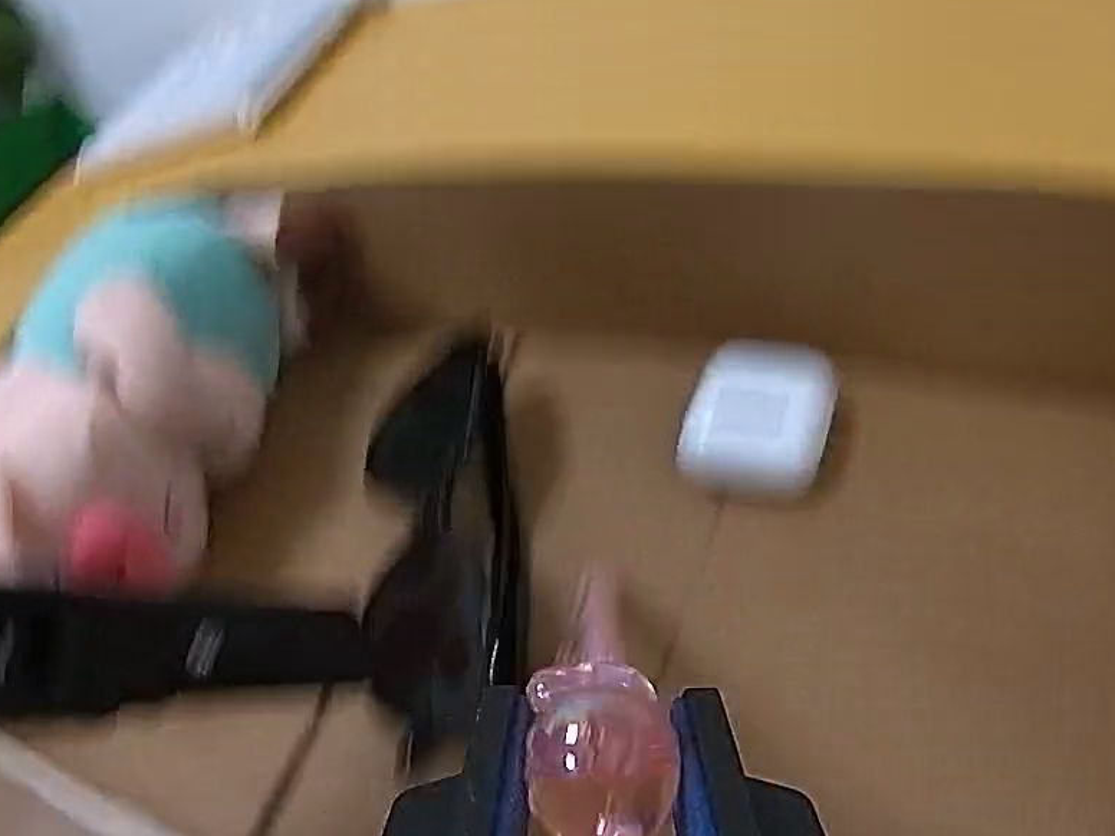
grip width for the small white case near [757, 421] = 41 mm.
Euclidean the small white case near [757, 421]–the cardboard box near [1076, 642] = 109 mm.
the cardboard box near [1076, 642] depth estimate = 206 mm.
